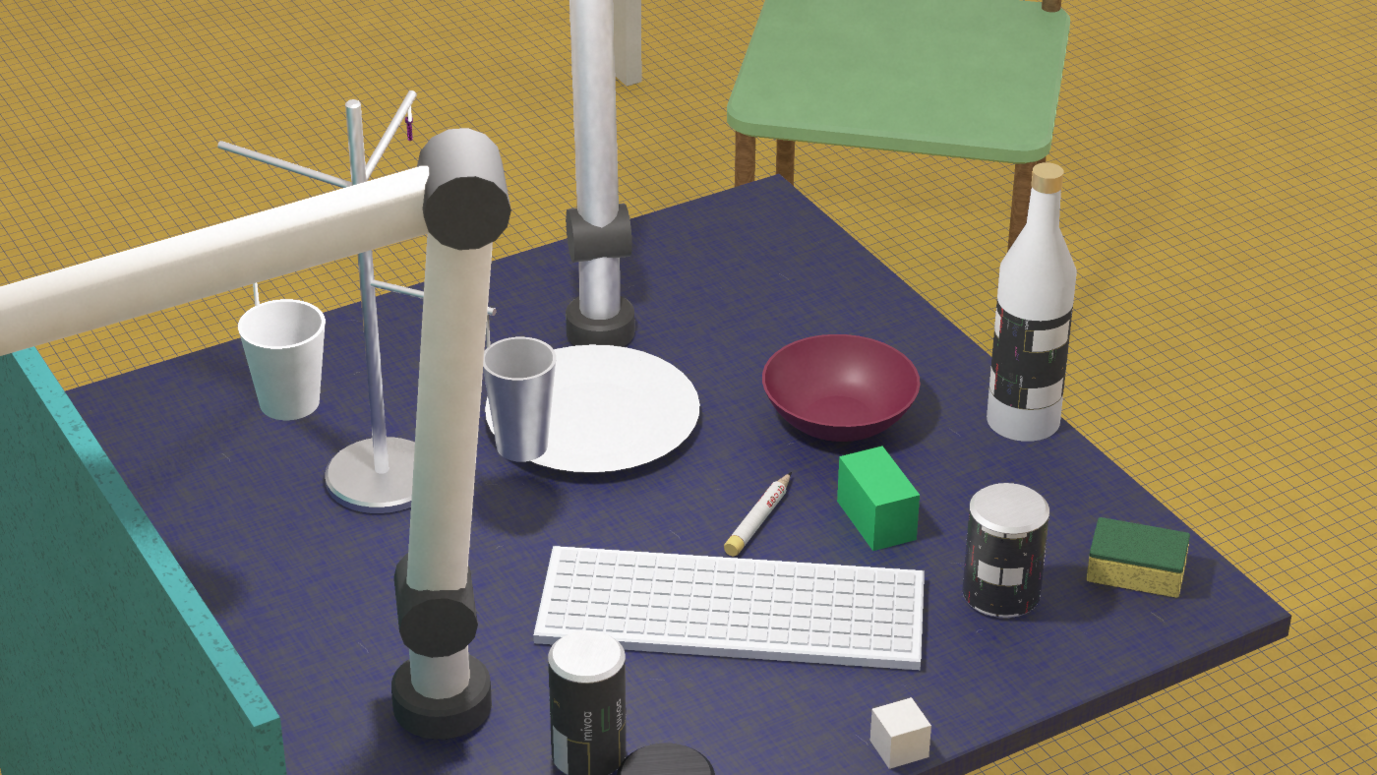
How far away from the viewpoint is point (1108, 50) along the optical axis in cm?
466.6

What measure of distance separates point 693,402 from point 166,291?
80.1 centimetres

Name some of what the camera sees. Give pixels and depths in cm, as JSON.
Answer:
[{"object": "marker", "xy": [756, 516], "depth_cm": 259.1}, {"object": "plate", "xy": [615, 409], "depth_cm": 275.1}]

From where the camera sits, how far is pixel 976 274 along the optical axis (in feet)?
13.403

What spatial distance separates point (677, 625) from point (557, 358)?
0.446 meters

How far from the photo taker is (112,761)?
2392 mm

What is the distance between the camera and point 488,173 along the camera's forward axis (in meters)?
2.040

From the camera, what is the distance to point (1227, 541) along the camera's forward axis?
11.692 ft

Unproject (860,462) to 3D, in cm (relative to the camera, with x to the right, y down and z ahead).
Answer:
(16.8, 7.4, 259.5)

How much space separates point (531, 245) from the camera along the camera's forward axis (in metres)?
4.146

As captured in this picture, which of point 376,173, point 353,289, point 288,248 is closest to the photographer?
point 288,248

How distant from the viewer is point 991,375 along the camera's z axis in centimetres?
270.9

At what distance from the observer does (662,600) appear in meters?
2.486

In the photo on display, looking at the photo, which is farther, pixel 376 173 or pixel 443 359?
pixel 376 173

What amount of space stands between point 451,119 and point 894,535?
206.7 cm

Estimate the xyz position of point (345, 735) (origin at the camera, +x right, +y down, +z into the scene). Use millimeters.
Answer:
(-306, 310, 2361)

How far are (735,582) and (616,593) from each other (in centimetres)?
11.4

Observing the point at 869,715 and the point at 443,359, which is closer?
the point at 443,359
